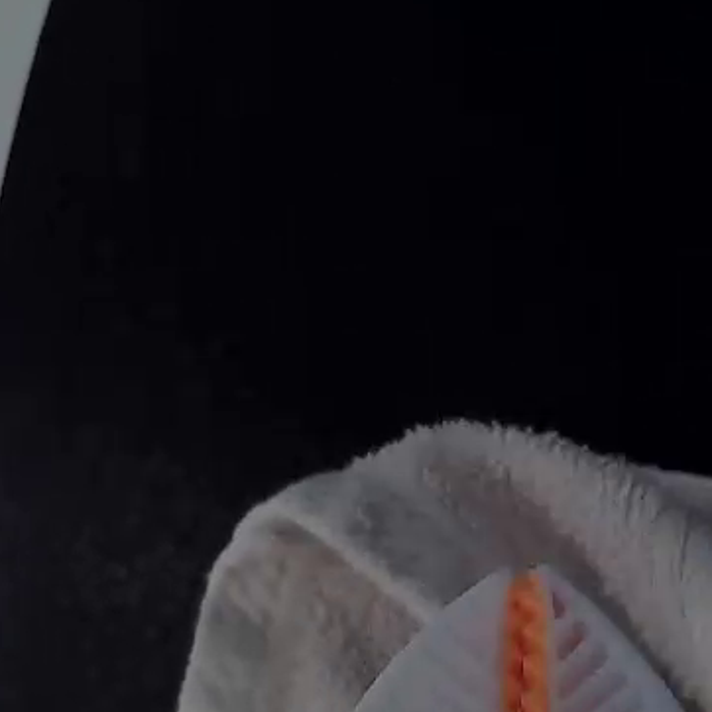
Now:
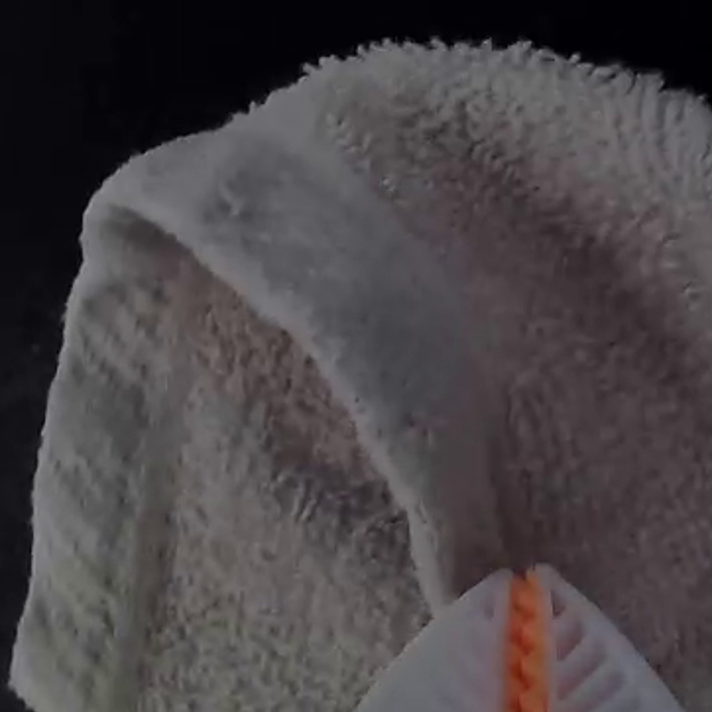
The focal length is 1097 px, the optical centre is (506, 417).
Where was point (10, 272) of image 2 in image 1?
[107, 483]
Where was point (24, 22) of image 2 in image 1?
[99, 256]
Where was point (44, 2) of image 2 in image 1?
[116, 241]
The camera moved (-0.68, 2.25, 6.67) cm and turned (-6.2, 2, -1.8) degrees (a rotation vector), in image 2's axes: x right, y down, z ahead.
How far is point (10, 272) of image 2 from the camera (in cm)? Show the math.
Match in image 1: (107, 483)
Lens distortion: too large to triangulate
Depth by eye ≈ 28.2 cm
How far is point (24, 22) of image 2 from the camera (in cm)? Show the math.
Match in image 1: (99, 256)
Lens distortion: too large to triangulate
Depth by eye ≈ 29.5 cm
